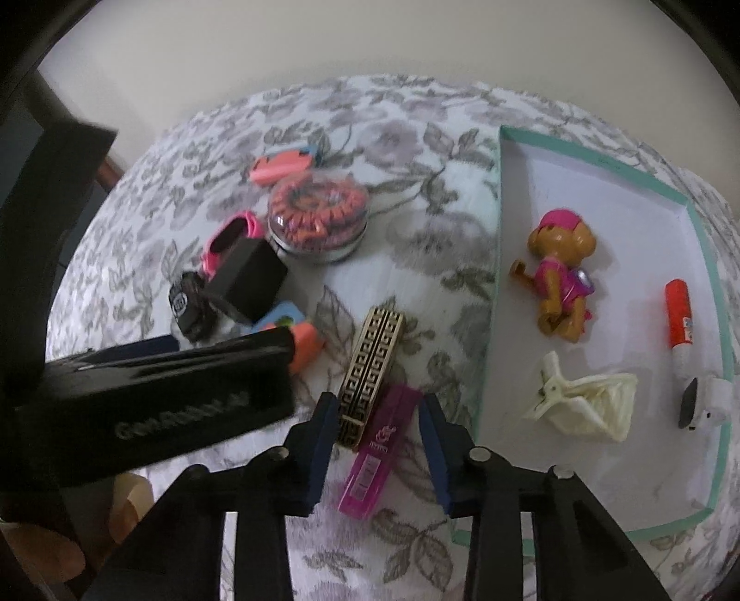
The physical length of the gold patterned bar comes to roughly 7.9 centimetres.
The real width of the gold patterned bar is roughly 1.9 centimetres.
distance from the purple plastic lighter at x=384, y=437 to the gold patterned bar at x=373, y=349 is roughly 4.8 centimetres
